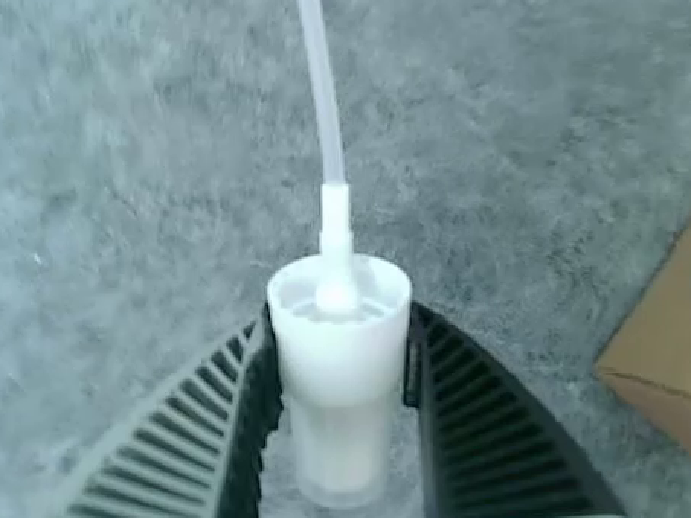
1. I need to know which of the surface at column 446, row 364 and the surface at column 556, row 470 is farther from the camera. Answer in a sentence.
The surface at column 446, row 364 is farther.
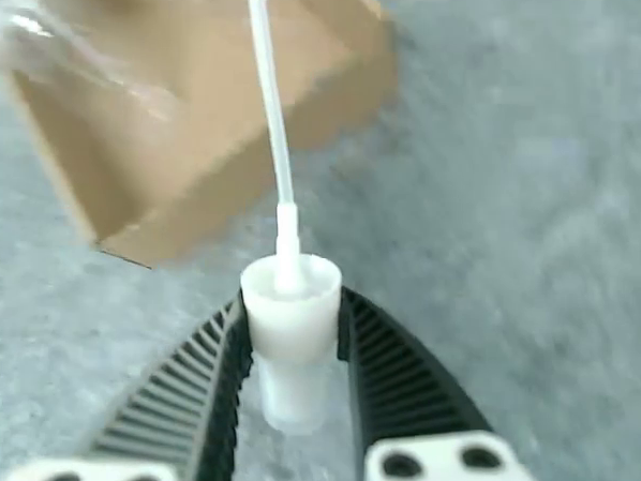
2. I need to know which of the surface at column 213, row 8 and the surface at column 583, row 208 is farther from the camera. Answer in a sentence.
The surface at column 213, row 8 is farther.
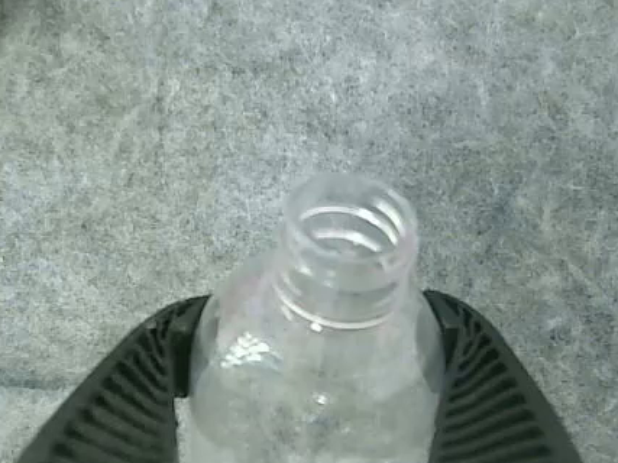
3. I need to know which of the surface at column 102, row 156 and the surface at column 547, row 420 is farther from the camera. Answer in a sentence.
The surface at column 102, row 156 is farther.
